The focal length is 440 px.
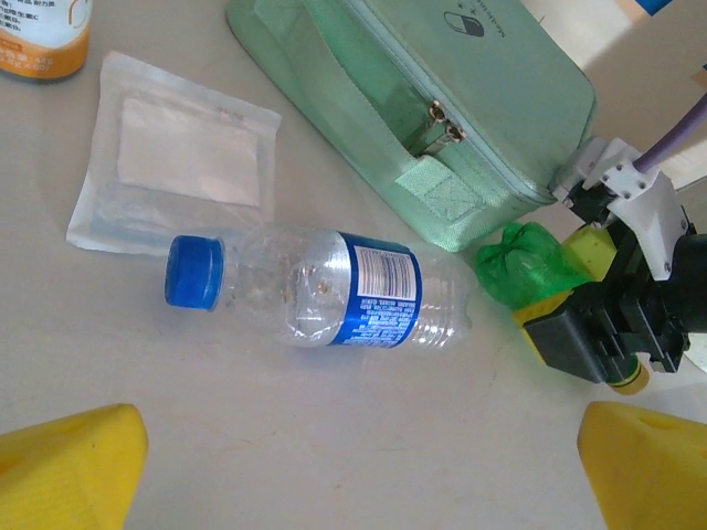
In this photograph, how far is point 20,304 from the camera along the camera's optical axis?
0.562 feet

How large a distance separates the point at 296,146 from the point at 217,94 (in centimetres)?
5.7

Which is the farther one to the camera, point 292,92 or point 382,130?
point 292,92

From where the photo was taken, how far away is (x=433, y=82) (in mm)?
240

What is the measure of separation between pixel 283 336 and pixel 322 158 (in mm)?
150

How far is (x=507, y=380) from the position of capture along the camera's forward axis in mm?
308

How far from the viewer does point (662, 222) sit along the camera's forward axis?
0.235m

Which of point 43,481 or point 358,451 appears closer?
point 43,481

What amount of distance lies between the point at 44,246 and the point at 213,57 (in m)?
0.161

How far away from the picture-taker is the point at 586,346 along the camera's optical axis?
26.2 centimetres

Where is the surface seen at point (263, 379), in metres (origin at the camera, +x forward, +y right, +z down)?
(0.213, -0.044, 0.056)

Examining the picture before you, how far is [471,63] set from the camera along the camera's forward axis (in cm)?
27.9

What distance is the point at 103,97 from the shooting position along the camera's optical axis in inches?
8.71

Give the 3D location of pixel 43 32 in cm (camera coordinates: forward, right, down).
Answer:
(18.6, -13.4, -10.0)

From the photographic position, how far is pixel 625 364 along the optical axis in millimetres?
263

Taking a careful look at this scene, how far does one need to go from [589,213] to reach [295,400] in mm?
196

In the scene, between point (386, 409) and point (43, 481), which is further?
point (386, 409)

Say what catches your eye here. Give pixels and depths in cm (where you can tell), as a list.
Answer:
- clear bottle [322,292]
- mint pouch [442,99]: 24.1 cm
